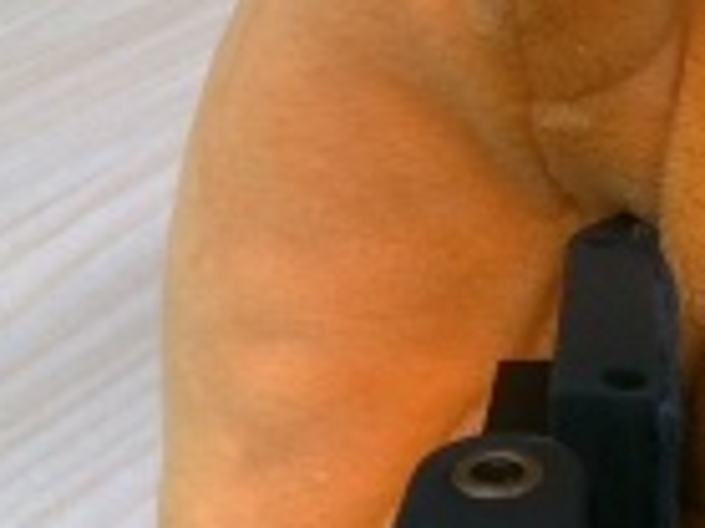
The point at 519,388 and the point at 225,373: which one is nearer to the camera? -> the point at 519,388
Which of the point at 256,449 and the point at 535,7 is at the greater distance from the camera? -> the point at 256,449
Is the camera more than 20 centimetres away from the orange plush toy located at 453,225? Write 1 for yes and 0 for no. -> 0
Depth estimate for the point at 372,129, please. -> 10.1 centimetres
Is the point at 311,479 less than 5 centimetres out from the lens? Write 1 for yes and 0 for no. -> 0
